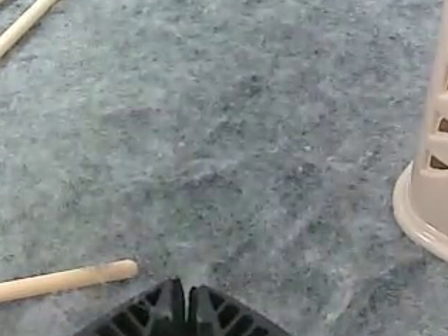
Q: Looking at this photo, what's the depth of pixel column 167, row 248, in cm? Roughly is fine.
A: Approx. 20 cm.
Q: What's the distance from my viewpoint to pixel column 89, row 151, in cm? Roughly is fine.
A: Approx. 22 cm.
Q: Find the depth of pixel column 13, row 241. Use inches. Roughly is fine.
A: Approx. 8 in.
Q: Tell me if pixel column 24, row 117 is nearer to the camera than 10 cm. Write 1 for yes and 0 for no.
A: 0
